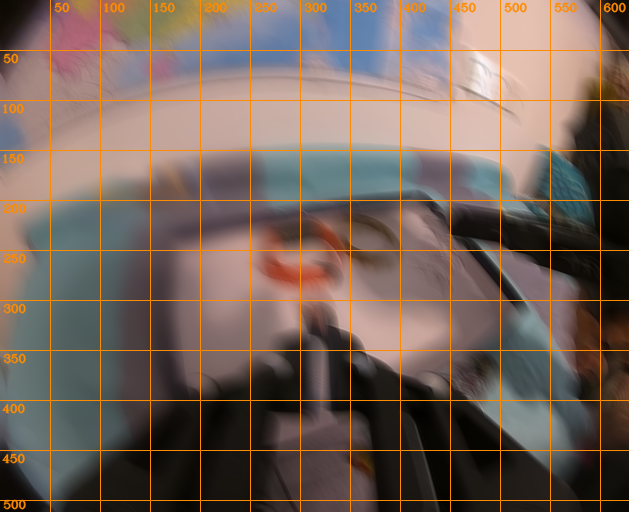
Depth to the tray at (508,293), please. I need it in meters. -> Approximately 0.190 metres.
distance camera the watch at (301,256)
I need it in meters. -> Close to 0.228 metres.
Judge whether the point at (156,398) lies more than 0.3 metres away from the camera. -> No
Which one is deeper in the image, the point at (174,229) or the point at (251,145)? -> The farther one is the point at (251,145).
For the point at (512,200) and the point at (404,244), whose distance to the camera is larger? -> It would be the point at (512,200).
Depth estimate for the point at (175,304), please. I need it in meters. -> It's about 0.160 metres away.
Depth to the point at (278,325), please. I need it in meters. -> 0.176 metres or so.
